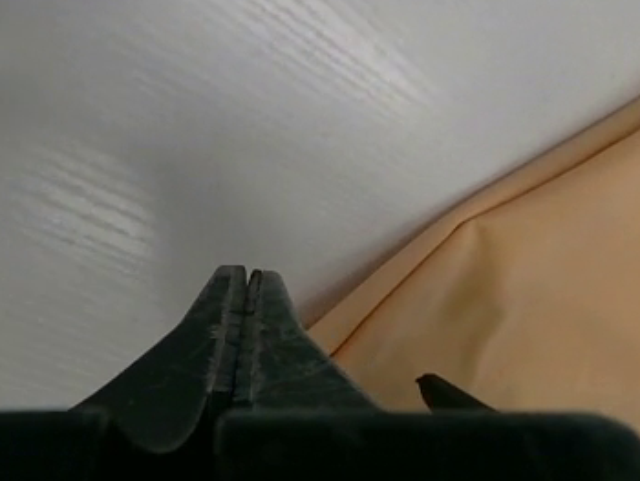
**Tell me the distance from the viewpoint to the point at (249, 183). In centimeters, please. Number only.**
23.8

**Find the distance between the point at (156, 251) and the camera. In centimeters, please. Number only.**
23.4

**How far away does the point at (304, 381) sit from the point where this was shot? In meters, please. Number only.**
0.087

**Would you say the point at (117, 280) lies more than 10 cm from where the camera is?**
Yes

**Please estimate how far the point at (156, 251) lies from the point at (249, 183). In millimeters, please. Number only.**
38

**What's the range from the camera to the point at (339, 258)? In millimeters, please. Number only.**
272

